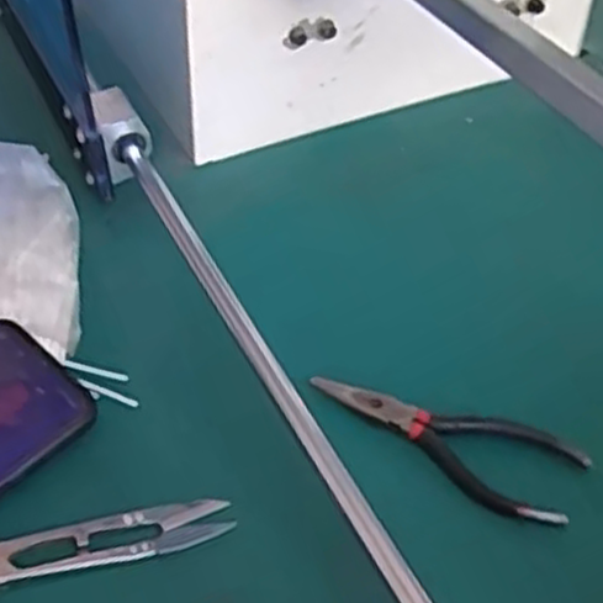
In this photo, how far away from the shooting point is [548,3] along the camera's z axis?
2.182ft

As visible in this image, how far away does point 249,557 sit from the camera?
0.411 meters

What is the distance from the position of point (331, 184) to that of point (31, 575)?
1.076 feet

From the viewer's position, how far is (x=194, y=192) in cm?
60.3

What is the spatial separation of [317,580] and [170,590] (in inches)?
2.43

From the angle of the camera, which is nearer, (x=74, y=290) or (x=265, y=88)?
(x=74, y=290)

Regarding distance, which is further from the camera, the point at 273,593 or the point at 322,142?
the point at 322,142

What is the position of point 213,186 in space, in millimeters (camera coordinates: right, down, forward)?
(-57, -75, 609)

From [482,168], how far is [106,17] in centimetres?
34.7

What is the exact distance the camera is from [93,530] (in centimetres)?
40.8

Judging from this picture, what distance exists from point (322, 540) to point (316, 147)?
302mm

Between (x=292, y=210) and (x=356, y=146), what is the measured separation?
6.6cm

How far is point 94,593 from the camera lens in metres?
0.396

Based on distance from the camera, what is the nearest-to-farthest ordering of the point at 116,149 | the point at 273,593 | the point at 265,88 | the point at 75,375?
1. the point at 273,593
2. the point at 75,375
3. the point at 116,149
4. the point at 265,88

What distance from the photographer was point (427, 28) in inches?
25.29

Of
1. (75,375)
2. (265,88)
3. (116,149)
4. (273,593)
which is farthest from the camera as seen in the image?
(265,88)

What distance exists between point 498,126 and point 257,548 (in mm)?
364

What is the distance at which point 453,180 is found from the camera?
2.093 ft

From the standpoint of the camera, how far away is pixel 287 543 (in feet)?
1.361

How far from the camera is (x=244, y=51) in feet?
1.899

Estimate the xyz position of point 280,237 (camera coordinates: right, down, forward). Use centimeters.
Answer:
(-1.4, -4.1, 60.9)

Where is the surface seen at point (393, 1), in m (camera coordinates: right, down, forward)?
(0.060, -0.196, 0.616)

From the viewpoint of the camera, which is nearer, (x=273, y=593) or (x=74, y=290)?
(x=273, y=593)
